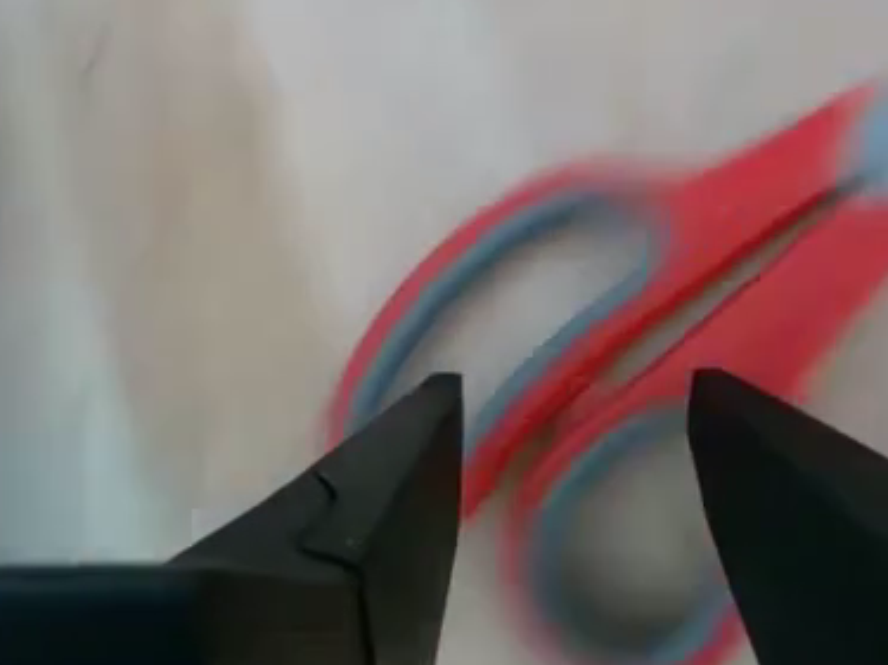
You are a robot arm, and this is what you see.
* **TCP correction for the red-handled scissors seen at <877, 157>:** right 5 cm; up 3 cm
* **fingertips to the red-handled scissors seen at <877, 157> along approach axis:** 2 cm
